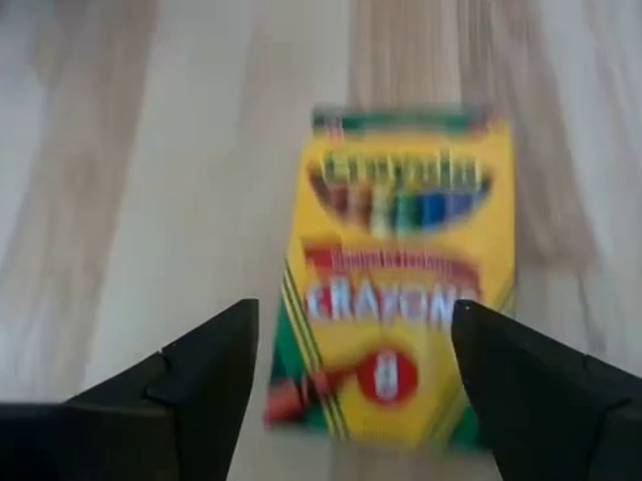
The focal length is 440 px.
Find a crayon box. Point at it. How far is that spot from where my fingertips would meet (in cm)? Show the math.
Where the fingertips would meet: pixel (357, 316), depth ~ 10.9 cm
Crayon box: pixel (396, 274), depth ~ 11.6 cm
Ahead = object depth - fingertip depth = 11.6 - 10.9 = 0.7 cm
Right of the fingertips ~ 1.1 cm
Down from the fingertips ~ -1.0 cm
Total distance = sqrt(ahead**2 + right**2 + down**2) = sqrt(0.7**2 + 1.1**2 + (-1.0)**2) = 1.6 cm
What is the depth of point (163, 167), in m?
0.172
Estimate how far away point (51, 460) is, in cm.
3.6
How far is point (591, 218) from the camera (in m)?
0.140
